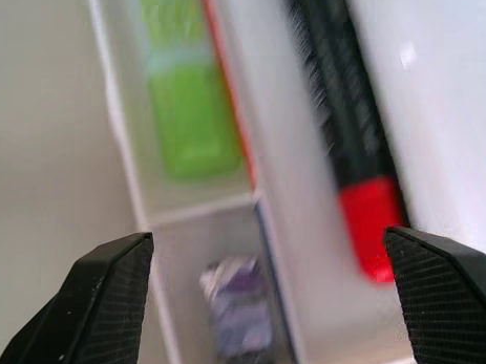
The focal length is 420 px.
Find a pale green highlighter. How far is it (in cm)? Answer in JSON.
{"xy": [190, 97], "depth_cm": 14.3}
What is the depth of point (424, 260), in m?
0.083
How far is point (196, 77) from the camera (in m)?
0.144
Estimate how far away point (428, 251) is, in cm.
8.1
